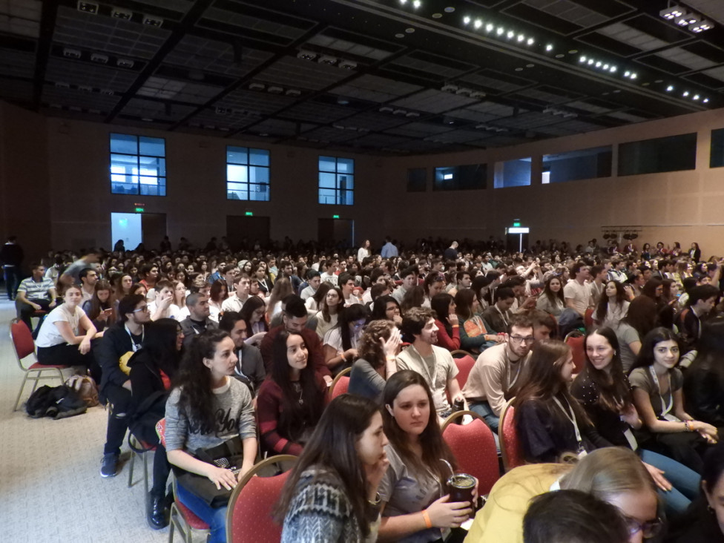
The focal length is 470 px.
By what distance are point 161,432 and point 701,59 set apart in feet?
47.1

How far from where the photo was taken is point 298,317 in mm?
4141

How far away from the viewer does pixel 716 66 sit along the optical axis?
479 inches

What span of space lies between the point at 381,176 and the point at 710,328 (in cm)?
2458

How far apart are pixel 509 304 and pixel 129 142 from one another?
1952 cm

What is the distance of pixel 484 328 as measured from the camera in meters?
5.61

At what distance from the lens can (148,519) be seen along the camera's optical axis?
3234mm

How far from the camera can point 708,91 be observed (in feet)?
47.7

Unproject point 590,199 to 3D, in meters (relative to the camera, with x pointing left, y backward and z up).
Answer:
(-9.88, -20.58, 3.10)

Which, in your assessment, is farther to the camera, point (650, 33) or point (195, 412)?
point (650, 33)

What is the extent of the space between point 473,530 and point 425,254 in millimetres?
18105

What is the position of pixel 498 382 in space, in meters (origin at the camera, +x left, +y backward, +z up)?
(-1.00, -3.48, -0.81)

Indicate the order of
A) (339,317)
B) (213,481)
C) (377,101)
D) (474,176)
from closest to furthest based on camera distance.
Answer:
(213,481)
(339,317)
(377,101)
(474,176)

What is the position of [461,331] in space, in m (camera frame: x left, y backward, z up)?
(-1.15, -5.53, -0.70)

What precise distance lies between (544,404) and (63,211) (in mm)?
21116

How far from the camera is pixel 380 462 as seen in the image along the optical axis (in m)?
1.84

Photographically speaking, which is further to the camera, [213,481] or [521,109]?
[521,109]

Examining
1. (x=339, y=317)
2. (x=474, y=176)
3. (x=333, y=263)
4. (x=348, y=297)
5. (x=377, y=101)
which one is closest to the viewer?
(x=339, y=317)

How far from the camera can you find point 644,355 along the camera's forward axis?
3441 millimetres

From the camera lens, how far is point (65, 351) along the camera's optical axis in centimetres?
527

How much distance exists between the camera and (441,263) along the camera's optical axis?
10953 millimetres

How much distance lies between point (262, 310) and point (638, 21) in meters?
9.38

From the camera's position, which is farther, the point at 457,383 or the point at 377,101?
the point at 377,101
